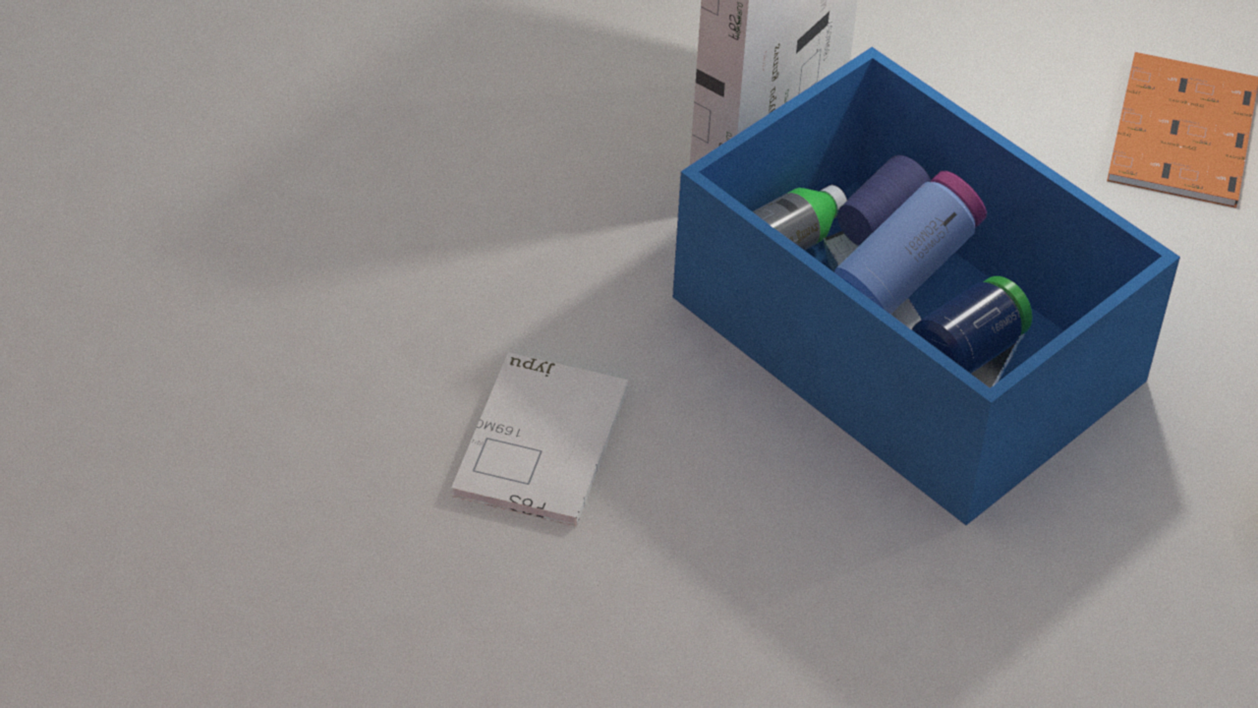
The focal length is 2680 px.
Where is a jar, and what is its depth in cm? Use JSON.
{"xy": [978, 323], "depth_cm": 239.0}
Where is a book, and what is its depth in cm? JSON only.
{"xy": [541, 439], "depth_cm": 245.3}
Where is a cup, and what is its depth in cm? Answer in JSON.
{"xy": [880, 198], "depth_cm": 253.8}
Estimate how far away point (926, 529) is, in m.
2.41
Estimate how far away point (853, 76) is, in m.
2.58
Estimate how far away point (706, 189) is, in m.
2.45
